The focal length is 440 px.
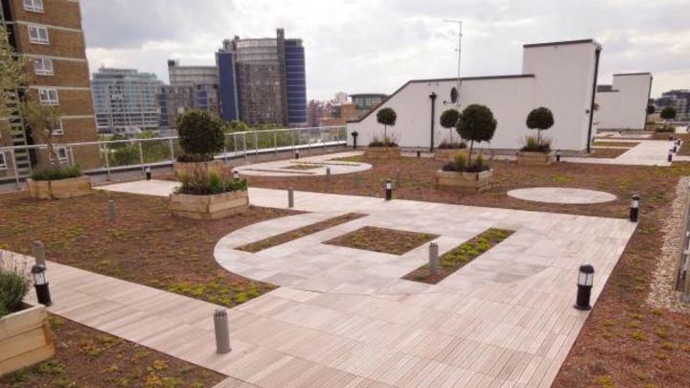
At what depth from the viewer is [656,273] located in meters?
7.72

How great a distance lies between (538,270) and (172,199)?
9825 millimetres

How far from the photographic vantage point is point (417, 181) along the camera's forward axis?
18.1 meters

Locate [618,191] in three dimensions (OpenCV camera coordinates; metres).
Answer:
(9.57, -0.10, 15.30)

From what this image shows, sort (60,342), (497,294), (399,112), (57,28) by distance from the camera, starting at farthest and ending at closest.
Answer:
1. (57,28)
2. (399,112)
3. (497,294)
4. (60,342)

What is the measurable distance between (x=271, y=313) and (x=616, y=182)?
629 inches

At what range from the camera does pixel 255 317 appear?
6309 mm

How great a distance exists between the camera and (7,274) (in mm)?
5445

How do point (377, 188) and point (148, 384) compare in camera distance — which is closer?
point (148, 384)

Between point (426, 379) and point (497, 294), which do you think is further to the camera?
point (497, 294)

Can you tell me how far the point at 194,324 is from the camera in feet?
20.1

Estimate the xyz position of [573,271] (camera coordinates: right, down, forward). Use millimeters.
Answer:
(4105, 1394, 7859)

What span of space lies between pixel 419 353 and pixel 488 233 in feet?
19.0

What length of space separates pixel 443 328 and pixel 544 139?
24167 mm

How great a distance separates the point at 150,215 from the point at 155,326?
25.1ft

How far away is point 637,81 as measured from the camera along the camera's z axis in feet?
160

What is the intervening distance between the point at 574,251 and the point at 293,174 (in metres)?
13.6

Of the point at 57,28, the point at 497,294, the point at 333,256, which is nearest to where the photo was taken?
the point at 497,294

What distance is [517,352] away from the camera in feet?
17.3

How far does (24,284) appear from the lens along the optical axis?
5.39m

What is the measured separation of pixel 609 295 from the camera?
687cm

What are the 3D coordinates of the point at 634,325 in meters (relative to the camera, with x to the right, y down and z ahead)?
(3.91, 1.77, 5.90)

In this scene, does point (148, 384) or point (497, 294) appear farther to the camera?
point (497, 294)
